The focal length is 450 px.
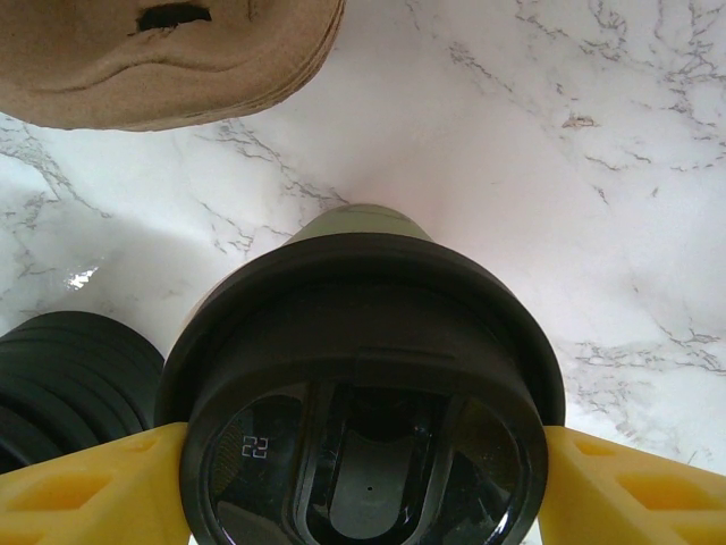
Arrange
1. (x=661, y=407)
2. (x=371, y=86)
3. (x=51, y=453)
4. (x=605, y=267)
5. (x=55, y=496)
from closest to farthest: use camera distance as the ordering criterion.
(x=55, y=496), (x=51, y=453), (x=371, y=86), (x=605, y=267), (x=661, y=407)

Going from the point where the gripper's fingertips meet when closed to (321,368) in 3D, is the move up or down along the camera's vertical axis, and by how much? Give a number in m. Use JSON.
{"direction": "up", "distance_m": 0.022}

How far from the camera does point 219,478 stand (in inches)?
3.15

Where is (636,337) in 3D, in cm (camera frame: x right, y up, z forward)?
(13.8, -3.1, 22.2)

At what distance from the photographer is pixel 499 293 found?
85mm

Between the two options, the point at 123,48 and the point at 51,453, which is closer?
the point at 123,48

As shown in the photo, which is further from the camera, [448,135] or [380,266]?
[448,135]

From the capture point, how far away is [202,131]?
0.601 feet

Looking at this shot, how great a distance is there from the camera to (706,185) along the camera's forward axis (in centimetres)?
19.7

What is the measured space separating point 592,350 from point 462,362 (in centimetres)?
18.5

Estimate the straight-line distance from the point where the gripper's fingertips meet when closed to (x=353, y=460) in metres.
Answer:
0.014

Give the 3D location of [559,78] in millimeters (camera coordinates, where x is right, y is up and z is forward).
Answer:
(80, 80, 180)

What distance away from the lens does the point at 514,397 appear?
7.4 cm

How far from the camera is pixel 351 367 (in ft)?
0.223

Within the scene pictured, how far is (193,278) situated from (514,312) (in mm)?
160

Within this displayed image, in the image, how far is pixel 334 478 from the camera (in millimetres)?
81

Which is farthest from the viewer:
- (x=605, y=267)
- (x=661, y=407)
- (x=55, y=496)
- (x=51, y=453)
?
(x=661, y=407)

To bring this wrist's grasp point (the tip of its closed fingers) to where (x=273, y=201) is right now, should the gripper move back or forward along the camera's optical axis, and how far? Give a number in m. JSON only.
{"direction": "forward", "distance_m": 0.101}

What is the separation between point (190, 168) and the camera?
188 millimetres

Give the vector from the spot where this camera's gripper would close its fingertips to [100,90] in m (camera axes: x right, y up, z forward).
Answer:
(-0.062, 0.080, 0.011)

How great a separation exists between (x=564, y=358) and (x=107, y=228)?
0.226 m

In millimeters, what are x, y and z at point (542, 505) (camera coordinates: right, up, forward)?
(35, -44, 85)

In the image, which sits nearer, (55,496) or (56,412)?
(55,496)

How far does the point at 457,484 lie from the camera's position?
0.083 metres

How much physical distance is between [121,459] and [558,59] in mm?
197

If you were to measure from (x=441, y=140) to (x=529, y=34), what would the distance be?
0.169 feet

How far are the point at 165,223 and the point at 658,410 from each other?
26.7 centimetres
